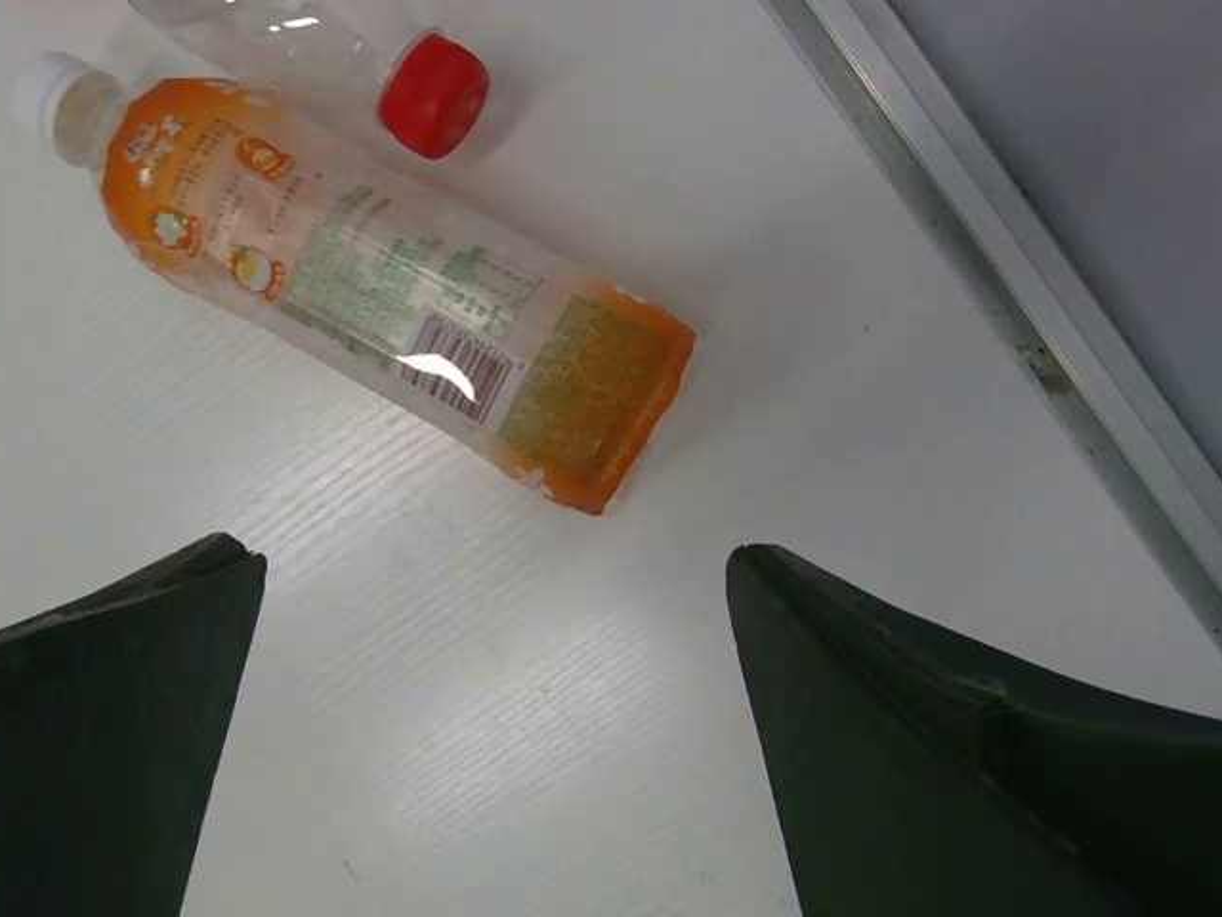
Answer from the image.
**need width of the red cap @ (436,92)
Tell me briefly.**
About 2.8 cm.

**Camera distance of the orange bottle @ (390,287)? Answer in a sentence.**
That's 22.6 cm.

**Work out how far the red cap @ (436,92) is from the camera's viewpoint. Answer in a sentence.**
I'd say 23.6 cm.

